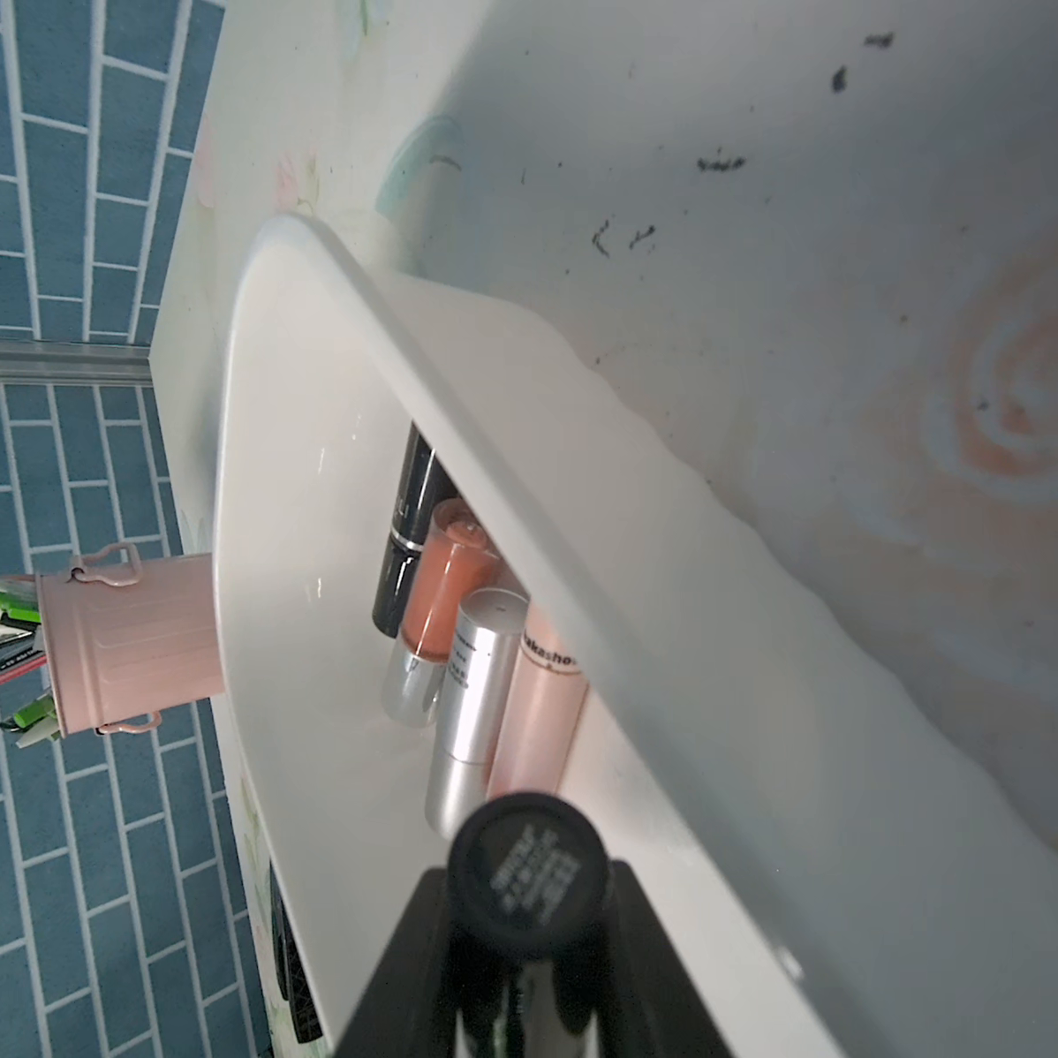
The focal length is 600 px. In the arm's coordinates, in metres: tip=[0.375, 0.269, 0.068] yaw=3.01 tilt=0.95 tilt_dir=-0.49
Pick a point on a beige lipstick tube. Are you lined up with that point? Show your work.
Beige lipstick tube: pixel (547, 684)
Where the gripper would land, going straight down: (723, 770)
Offset right in the picture: about -0.037 m
Offset up in the picture: about 0.010 m
Picture right, in the arm's axes = (cos(yaw), sin(yaw)) = (cos(3.01), sin(3.01)) = (-0.991, 0.131)
Picture up, in the arm's axes = (-sin(yaw), cos(yaw)) = (-0.131, -0.991)
Move = offset right * picture right + offset up * picture up = -0.037 * (-0.991, 0.131) + 0.010 * (-0.131, -0.991) = (0.035, -0.015) m
New position = tip + move = (0.375, 0.269) + (0.035, -0.015) = (0.410, 0.254) m
Length of the move = sqrt(0.035^2 + (-0.015)^2) = 0.038 m
Lined up (within 0.02 m)? 0.038 >= 0.02, so no
